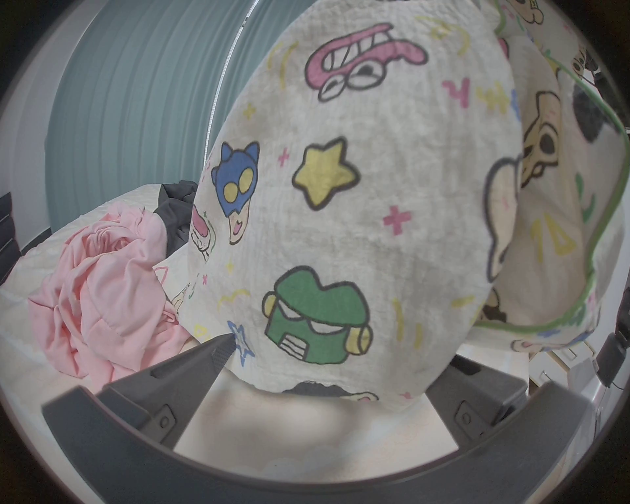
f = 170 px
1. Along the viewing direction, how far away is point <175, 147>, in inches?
About 35.6in
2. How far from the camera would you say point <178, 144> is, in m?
About 0.904m
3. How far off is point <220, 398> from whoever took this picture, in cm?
About 8.9cm
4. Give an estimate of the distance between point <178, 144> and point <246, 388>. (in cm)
About 152.7cm
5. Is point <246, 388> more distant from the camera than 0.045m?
Yes
